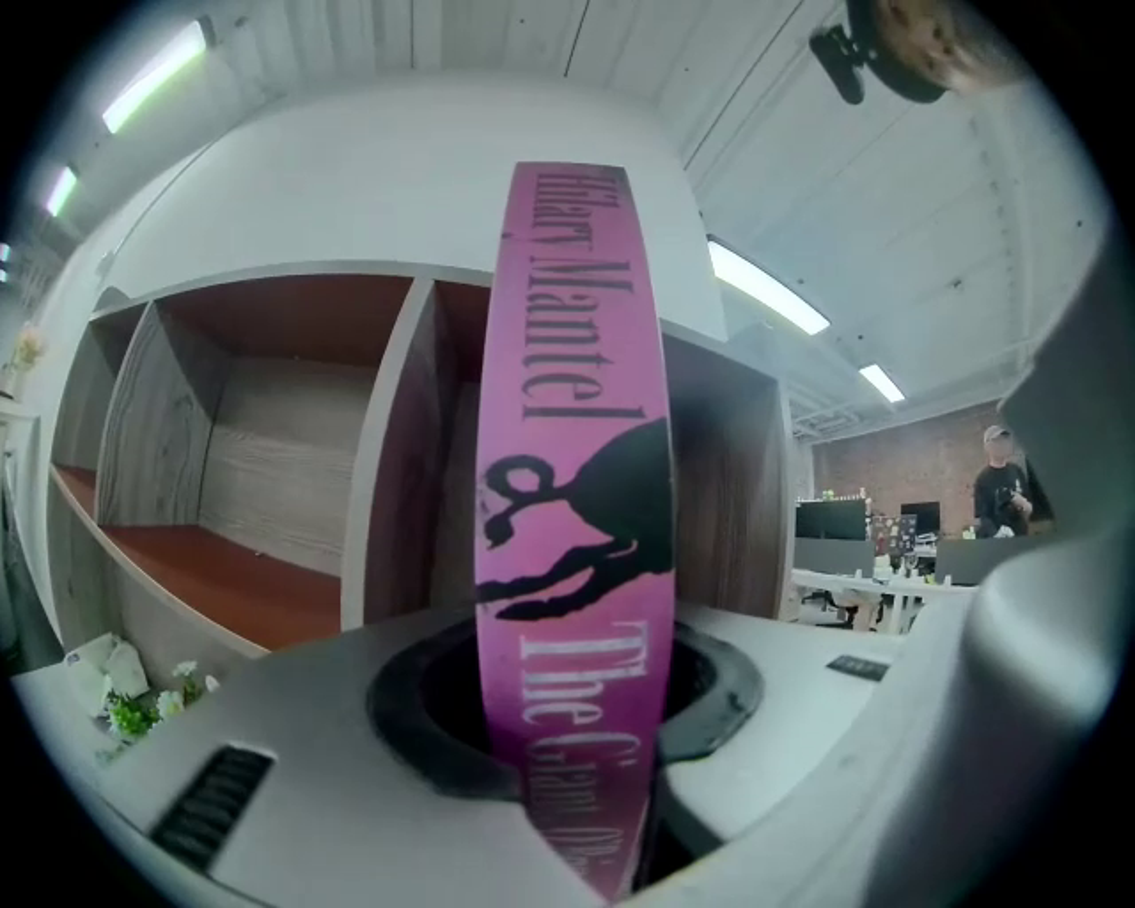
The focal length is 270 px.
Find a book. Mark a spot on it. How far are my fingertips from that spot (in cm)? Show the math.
Where the fingertips would meet: at (587, 575), depth: about 11.0 cm
Book: at (577, 513), depth: about 5.7 cm
Forward = object depth - fingertip depth = 5.7 - 11.0 = -5.3 cm
Right of the fingertips: about -0.6 cm
Down from the fingertips: about -4.0 cm
Distance = sqrt(forward^2 + right^2 + down^2) = sqrt((-5.3)^2 + (-0.6)^2 + (-4.0)^2) = 6.7 cm
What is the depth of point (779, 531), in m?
0.161
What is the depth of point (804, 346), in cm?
209.2
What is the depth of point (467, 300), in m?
0.137
